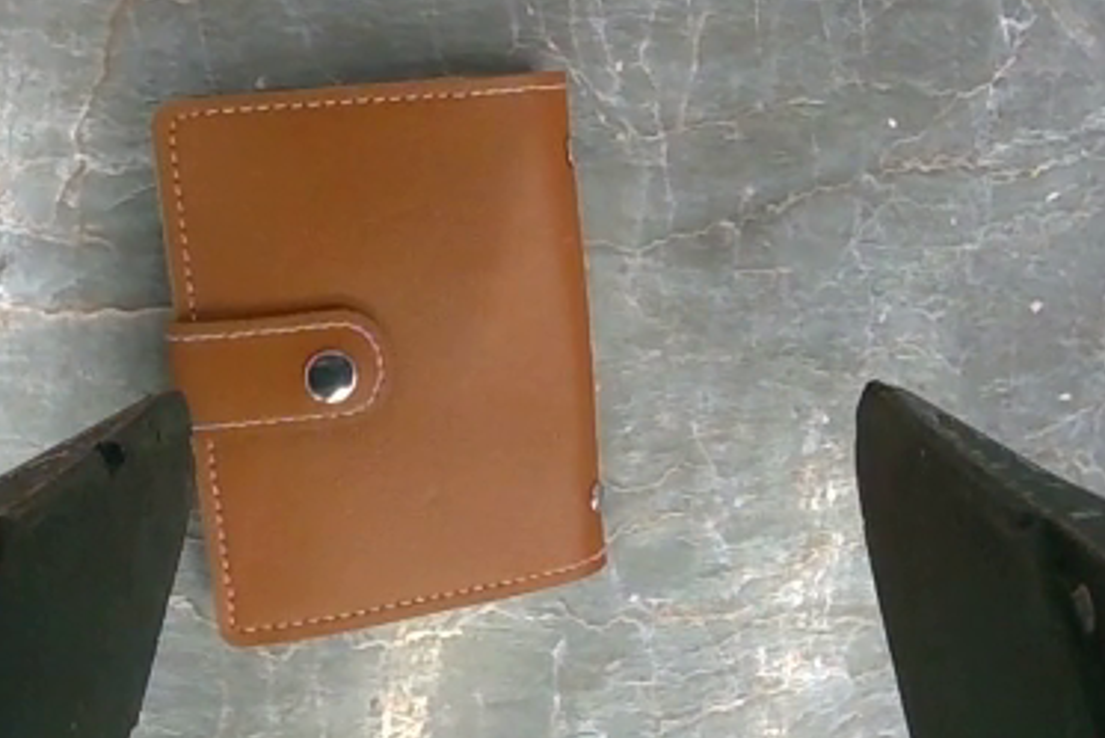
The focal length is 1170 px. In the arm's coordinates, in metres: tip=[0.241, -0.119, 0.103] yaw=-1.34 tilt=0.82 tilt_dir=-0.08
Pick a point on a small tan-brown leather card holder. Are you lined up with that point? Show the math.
Small tan-brown leather card holder: at (377, 244)
Spot straight below the gripper: (399, 345)
Offset right in the image ≈ -0.005 m
Offset up in the image ≈ 0.020 m
Image right, in the arm's axes = (cos(yaw), sin(yaw)) = (cos(-1.34), sin(-1.34)) = (0.229, -0.973)
Image up, in the arm's axes = (-sin(yaw), cos(yaw)) = (0.973, 0.229)
Move = offset right · image right + offset up · image up = -0.005 · (0.229, -0.973) + 0.020 · (0.973, 0.229) = (0.018, 0.009) m
Goal = tip + move = (0.241, -0.119) + (0.018, 0.009) = (0.259, -0.110) m
Length of the move = √(0.018² + 0.009²) = 0.02012 m
Lined up (within 0.02 m)? 0.02012 ≥ 0.02, so no
